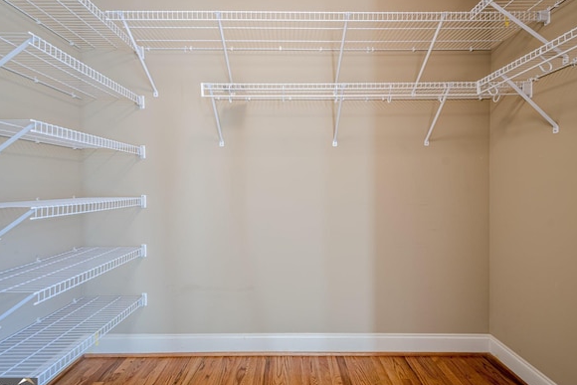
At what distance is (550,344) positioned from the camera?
1340 millimetres

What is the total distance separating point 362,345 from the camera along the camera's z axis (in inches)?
69.2

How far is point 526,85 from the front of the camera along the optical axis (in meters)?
1.40

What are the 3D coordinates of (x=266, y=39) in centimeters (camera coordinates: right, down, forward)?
(-14, -97, 172)

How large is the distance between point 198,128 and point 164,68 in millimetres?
444

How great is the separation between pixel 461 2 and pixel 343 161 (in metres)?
1.26

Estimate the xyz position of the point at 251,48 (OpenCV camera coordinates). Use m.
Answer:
(-0.23, -0.91, 1.71)

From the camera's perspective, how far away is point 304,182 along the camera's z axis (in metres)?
1.76

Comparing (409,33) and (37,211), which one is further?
(409,33)

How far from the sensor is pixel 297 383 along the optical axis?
152 cm

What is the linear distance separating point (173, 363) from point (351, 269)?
1234 mm

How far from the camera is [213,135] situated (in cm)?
175

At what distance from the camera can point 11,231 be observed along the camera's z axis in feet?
4.44

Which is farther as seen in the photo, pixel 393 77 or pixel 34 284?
pixel 393 77

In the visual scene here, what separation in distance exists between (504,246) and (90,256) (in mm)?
2430

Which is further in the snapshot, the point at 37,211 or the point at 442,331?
the point at 442,331

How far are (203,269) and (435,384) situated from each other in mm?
1480

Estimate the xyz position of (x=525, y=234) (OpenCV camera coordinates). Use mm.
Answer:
(1295, 227, 1476)

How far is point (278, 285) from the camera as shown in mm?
1768

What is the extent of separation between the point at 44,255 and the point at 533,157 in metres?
2.67

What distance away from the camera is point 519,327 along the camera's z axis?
1.52m
